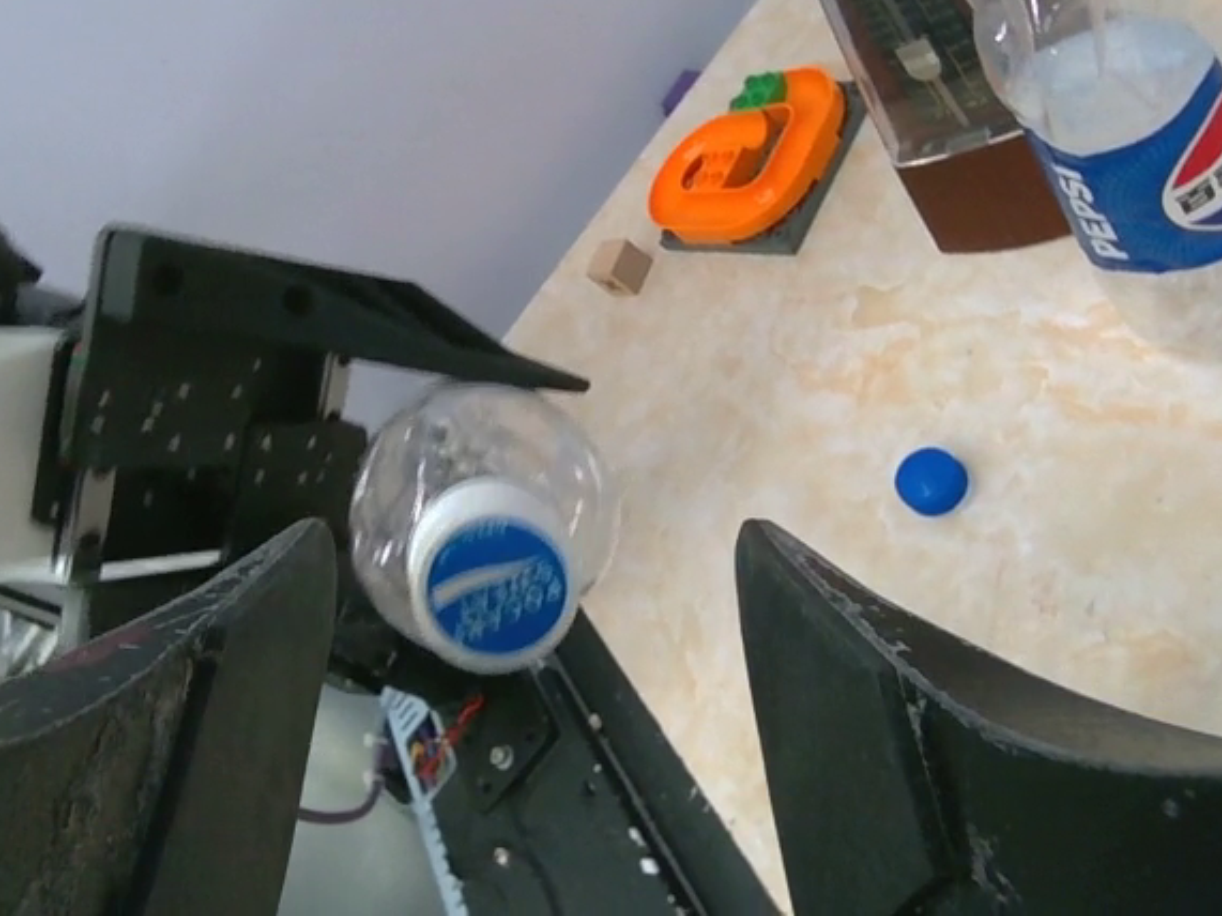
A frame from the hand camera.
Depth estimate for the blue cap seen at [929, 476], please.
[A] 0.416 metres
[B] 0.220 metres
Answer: A
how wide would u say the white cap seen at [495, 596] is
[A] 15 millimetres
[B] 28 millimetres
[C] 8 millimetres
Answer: B
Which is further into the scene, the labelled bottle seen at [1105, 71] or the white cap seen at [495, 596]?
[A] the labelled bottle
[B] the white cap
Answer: A
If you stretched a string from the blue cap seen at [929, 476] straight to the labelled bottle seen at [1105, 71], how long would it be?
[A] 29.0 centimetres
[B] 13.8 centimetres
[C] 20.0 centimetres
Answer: C
